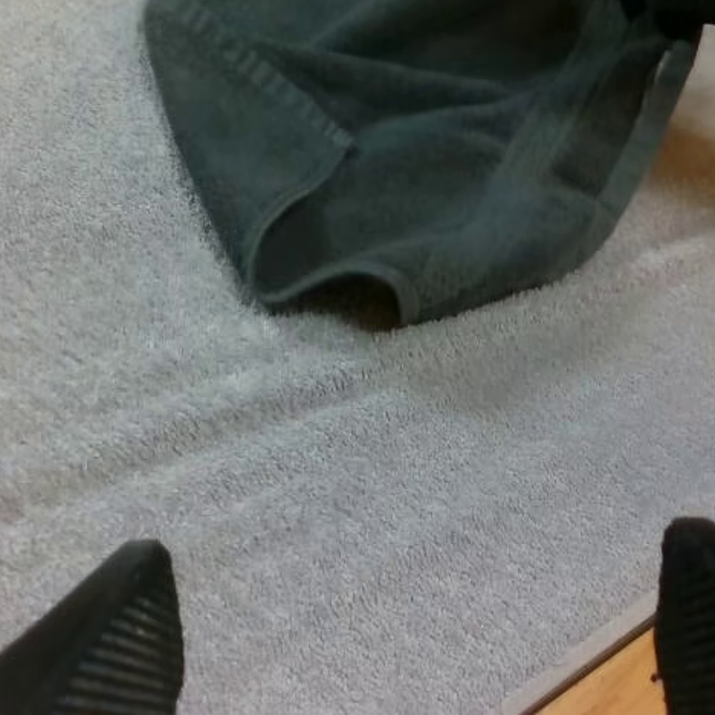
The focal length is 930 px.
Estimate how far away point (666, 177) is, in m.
0.529
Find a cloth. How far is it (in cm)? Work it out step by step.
Pixel: (445, 142)
Edges: (181, 152), (654, 152)
Size in the image = 654 - 181 = 473 px
Actual size ≈ 24.2 cm
Distance from the camera = focal length × actual size / size in the image = 930 × 24.2 / 473 = 47.6 cm
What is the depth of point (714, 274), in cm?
49.4
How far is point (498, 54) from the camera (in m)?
0.507
